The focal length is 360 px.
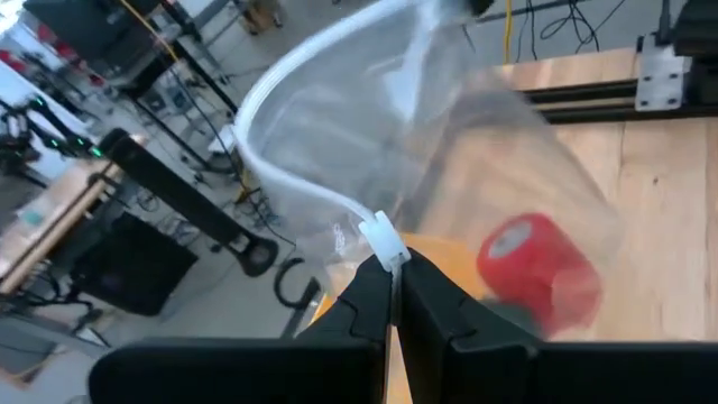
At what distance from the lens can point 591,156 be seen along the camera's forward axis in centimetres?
52.9

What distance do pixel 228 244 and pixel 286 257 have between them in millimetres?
330

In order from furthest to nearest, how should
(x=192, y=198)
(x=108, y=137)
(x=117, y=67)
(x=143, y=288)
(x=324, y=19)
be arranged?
(x=324, y=19), (x=143, y=288), (x=117, y=67), (x=192, y=198), (x=108, y=137)

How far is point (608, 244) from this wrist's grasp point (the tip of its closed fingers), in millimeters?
451

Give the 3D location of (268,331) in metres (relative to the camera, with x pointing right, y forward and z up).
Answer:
(-0.462, 1.800, -0.626)

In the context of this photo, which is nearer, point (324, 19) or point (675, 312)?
point (675, 312)

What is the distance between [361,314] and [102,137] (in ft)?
5.75

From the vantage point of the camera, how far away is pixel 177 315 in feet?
7.35

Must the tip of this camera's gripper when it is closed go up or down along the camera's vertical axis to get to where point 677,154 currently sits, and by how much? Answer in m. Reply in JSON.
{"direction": "up", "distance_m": 0.086}

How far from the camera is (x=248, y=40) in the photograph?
14.329 ft

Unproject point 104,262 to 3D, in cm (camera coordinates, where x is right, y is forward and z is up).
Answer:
(-150.7, 211.0, -33.1)

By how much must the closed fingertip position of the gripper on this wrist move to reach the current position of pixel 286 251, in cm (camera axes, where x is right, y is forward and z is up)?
(-43.9, 196.8, -24.6)

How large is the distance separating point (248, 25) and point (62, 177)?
9.112ft

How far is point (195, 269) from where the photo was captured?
8.019ft

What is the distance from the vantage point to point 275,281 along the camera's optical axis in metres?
1.99

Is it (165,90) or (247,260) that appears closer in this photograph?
(247,260)

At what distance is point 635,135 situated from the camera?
1.690ft

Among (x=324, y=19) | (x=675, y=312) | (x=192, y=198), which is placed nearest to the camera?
(x=675, y=312)

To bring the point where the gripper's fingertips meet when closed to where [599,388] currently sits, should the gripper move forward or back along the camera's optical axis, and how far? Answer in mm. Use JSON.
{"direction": "back", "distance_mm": 74}

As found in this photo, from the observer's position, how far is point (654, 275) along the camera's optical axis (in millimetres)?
406

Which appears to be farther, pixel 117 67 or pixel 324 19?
pixel 324 19

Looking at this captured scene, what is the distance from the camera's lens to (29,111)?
2.12 metres

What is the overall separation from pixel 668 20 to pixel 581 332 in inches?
17.42

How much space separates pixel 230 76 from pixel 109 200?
7.537 ft

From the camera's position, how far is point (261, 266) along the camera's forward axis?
2.10m

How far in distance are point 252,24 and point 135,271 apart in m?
3.09

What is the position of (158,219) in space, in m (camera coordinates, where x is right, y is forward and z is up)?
(-1.524, 2.712, -0.104)
